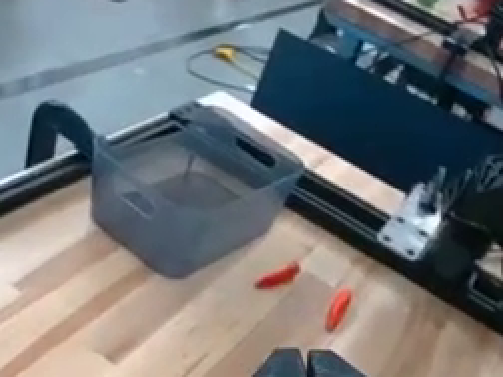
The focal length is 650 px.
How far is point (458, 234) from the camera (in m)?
0.693
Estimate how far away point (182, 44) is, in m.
3.397
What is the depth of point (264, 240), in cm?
69.7
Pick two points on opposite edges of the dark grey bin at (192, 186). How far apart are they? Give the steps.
Actual span ≈ 20.8 cm
Opposite edges: (95, 217), (298, 178)
Span in the image = sqrt((298 - 95)^2 + (217 - 178)^2) = 207 px
